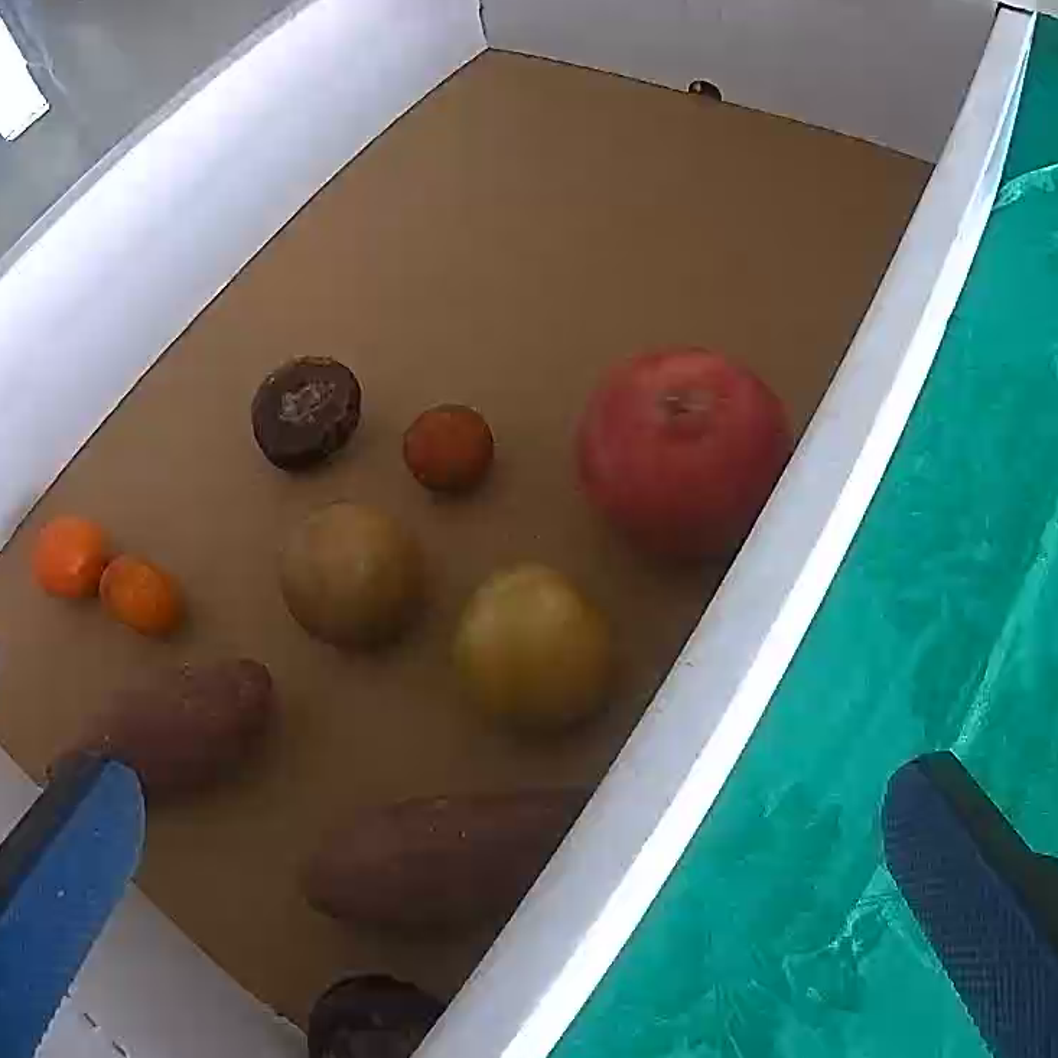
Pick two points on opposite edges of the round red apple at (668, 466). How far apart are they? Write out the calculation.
Physical size ≈ 6.3 cm
Edge pixels: (629, 538), (727, 361)
Size in the image = √((727 − 629)² + (538 − 361)²) = 202 px
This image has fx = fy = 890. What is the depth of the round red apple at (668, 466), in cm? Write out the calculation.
Distance from the camera = focal length × physical size / size in the image = 890 × 6.3 / 202 = 27.8 cm
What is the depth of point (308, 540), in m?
0.280
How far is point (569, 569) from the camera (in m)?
0.302
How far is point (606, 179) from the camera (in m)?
0.399
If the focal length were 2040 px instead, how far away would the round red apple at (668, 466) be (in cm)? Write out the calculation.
Distance from the camera = focal length × physical size / size in the image = 2040 × 6.3 / 202 = 63.6 cm
